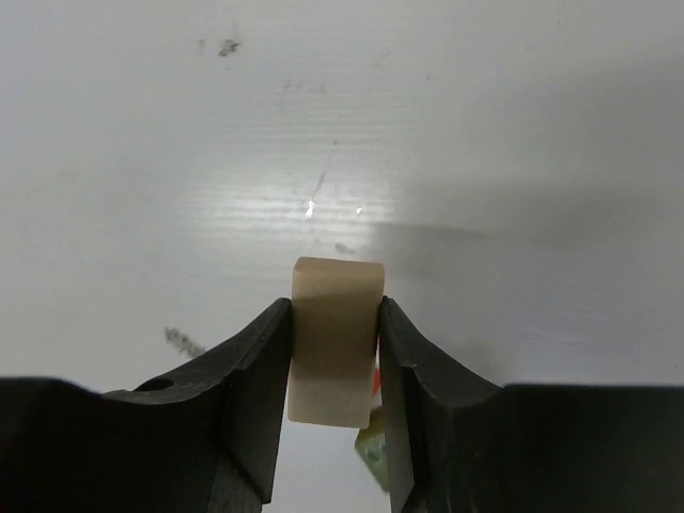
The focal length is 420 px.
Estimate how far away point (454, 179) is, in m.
0.197
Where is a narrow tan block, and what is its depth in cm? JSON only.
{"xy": [336, 293], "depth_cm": 13.4}
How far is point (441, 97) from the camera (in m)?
0.192
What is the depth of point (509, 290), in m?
0.200
